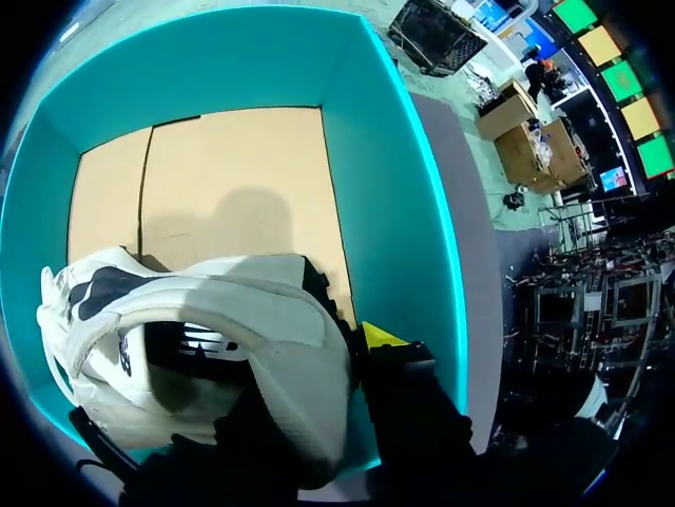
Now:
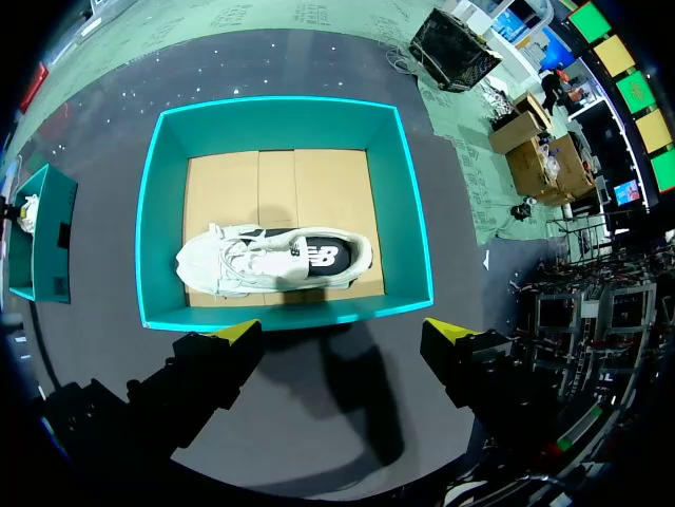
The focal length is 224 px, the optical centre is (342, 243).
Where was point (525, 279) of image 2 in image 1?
[521, 272]
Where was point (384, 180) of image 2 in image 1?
[352, 143]
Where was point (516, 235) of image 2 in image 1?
[510, 225]
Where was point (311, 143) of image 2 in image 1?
[227, 99]
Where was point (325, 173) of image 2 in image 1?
[248, 146]
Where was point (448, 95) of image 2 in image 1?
[431, 80]
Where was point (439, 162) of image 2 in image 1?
[439, 130]
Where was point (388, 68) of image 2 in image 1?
hidden
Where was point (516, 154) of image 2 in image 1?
[505, 141]
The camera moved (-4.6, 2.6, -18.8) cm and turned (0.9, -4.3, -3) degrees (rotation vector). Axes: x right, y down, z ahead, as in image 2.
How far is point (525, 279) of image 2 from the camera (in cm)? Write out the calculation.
Match in image 1: (521, 272)
Lens distortion: too large to triangulate
Depth by eye ≈ 158.2 cm
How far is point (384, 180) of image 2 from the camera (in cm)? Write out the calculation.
Match in image 1: (352, 143)
Lens distortion: too large to triangulate
Depth by eye ≈ 36.4 cm
